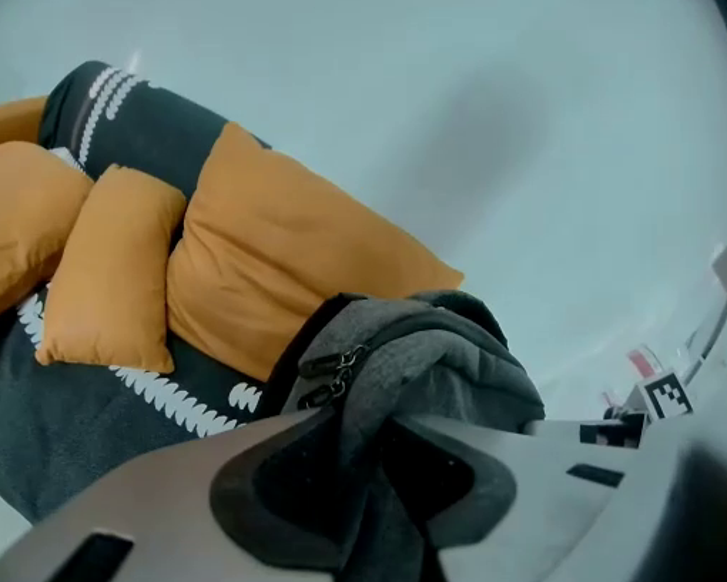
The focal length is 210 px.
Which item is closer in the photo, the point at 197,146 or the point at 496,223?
the point at 197,146

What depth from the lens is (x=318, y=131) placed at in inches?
14.65

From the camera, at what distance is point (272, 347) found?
333 millimetres

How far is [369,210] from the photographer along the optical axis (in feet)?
1.194

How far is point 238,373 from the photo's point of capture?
1.056 feet

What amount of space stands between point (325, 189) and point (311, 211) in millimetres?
49

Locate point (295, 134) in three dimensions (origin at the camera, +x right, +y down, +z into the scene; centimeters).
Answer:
(-13.4, -31.7, 37.4)

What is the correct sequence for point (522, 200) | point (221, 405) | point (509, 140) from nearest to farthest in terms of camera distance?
point (221, 405) < point (509, 140) < point (522, 200)

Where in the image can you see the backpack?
(432, 354)

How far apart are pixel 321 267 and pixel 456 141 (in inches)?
14.52

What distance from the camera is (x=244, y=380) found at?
0.319m

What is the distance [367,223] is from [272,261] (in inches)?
6.38

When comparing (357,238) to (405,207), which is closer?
(357,238)

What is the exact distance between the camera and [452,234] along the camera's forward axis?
0.483 m

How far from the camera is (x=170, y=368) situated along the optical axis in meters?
0.250

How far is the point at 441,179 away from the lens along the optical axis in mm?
416

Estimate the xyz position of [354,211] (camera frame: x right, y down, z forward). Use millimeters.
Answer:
(-15, -129, 341)

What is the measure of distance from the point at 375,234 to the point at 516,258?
415 mm
